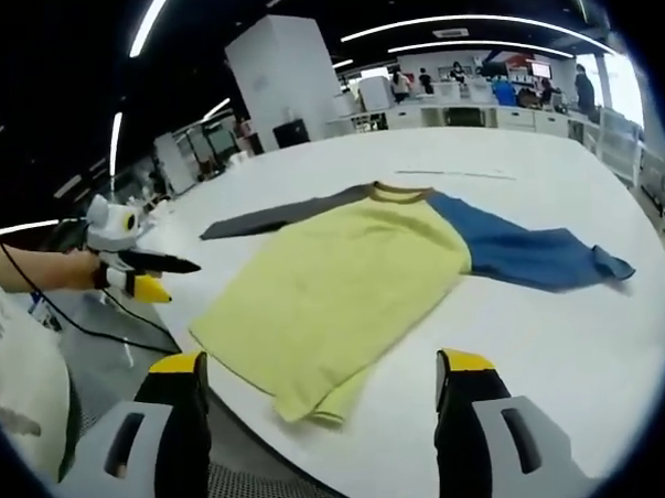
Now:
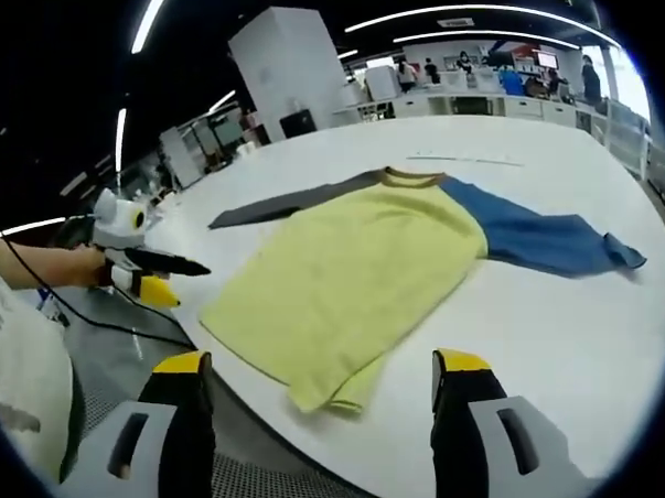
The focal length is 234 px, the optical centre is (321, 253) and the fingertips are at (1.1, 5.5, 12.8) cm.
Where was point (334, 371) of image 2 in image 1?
[318, 383]
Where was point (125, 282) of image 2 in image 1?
[119, 282]
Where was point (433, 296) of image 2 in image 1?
[416, 311]
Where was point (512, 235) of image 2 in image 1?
[497, 250]
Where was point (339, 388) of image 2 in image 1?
[322, 400]
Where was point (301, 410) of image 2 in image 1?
[285, 420]
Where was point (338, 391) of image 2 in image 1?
[321, 403]
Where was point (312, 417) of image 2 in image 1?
[296, 426]
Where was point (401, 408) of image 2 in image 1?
[383, 420]
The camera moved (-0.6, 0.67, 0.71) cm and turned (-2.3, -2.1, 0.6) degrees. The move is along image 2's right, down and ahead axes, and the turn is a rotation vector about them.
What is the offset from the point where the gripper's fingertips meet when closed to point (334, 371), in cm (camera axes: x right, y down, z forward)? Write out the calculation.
In image 1: (318, 383)
Lens distortion: too large to triangulate
Depth by eye ≈ 17.8 cm
Right of the camera ≈ 1.1 cm
Down from the camera ≈ 10.0 cm
From the fingertips = (right, down, depth) - fingertips = (1.1, 10.0, 17.8) - (1.1, 5.5, 12.8) = (0.0, 4.5, 5.0) cm
If I closed now, would that point be between the fingertips? no
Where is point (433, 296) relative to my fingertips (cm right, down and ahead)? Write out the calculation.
In image 1: (416, 311)
Lens distortion: small
With the camera's turn undone = (416, 311) rotated by (2.3, 2.1, -0.6) degrees = (426, 301)
Parallax in x = 426 - 433 = -7 px, too small to triangulate
Depth by eye ≈ 20.4 cm
Right of the camera ≈ 10.8 cm
Down from the camera ≈ 4.2 cm
From the fingertips = (right, down, depth) - fingertips = (10.8, 4.2, 20.4) - (1.1, 5.5, 12.8) = (9.7, -1.3, 7.6) cm
If I closed now, would that point be between the fingertips? no
